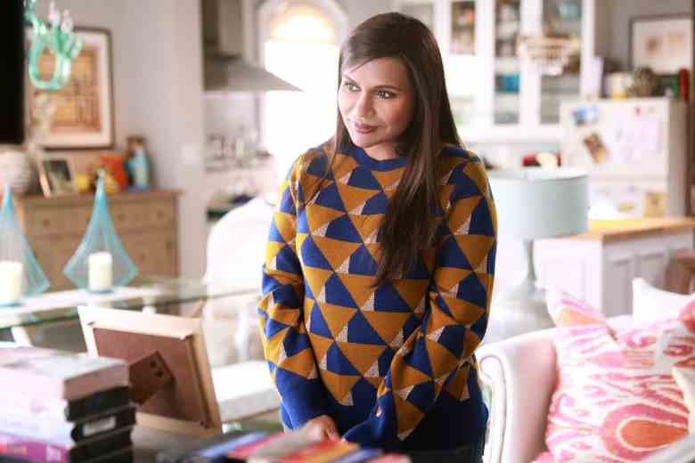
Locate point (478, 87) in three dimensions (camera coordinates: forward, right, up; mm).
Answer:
(8141, 995, 1097)

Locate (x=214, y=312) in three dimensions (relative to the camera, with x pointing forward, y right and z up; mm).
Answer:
(4660, -581, -352)

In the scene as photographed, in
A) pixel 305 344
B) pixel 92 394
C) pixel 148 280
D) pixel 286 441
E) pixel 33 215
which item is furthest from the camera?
pixel 33 215

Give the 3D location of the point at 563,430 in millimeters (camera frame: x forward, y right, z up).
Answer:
(2488, 503, -464)

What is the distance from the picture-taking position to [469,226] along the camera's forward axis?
163 cm

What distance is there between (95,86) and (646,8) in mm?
4332

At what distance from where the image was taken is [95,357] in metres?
1.48

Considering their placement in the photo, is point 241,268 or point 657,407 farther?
point 241,268

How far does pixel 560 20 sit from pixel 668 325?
562 centimetres

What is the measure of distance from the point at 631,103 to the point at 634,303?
4.38m

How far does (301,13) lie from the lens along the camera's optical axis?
7.83 meters

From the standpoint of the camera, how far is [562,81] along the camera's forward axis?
7891 mm

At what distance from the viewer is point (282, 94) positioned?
8.08m

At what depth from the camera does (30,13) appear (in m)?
3.72

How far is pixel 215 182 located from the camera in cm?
719

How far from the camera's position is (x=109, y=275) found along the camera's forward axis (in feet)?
12.6

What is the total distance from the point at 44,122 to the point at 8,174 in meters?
0.55

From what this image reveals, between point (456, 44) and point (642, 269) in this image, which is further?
point (456, 44)

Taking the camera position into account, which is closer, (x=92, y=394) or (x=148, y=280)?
(x=92, y=394)

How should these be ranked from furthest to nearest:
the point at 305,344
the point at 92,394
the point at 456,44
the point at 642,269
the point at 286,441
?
the point at 456,44 → the point at 642,269 → the point at 305,344 → the point at 92,394 → the point at 286,441

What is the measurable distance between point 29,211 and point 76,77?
112cm

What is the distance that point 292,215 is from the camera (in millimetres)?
1729

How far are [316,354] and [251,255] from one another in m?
2.72
